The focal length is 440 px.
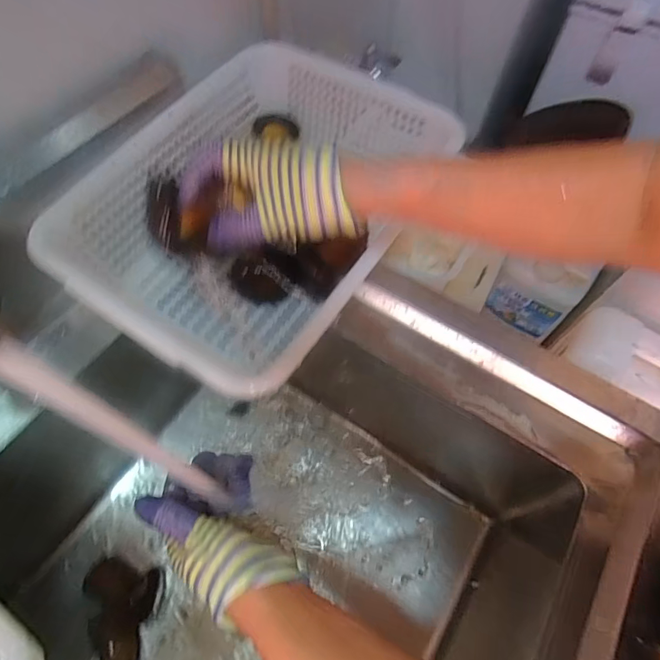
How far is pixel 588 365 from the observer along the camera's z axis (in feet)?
3.110

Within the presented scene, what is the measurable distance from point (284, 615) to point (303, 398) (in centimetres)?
43.9

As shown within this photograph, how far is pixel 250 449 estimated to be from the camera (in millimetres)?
685

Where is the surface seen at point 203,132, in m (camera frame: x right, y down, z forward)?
(-0.152, -0.237, 0.518)

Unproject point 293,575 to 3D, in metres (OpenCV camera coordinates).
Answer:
(-0.027, 0.178, 0.318)

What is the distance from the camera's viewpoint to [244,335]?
0.483m

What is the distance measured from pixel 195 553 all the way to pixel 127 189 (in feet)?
1.225

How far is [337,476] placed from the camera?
2.214 ft

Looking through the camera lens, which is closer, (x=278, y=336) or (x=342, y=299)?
(x=342, y=299)

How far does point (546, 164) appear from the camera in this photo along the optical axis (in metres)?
0.314

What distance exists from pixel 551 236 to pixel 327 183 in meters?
0.169

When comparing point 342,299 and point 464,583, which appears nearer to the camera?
point 342,299

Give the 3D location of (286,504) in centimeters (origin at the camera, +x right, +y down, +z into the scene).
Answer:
(-6.5, 25.8, 65.1)

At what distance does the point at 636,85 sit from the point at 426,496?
0.936 meters

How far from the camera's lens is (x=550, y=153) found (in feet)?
1.034

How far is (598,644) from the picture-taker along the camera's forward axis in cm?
35.9

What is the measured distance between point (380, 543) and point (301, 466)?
0.516ft

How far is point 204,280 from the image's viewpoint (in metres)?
0.508

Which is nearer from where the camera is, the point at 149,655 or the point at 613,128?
the point at 149,655

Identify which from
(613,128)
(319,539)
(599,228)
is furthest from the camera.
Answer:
(613,128)

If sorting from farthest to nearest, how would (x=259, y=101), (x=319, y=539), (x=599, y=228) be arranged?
(x=319, y=539), (x=259, y=101), (x=599, y=228)

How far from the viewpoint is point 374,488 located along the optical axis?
66.3 centimetres

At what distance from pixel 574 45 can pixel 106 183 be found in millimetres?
1031
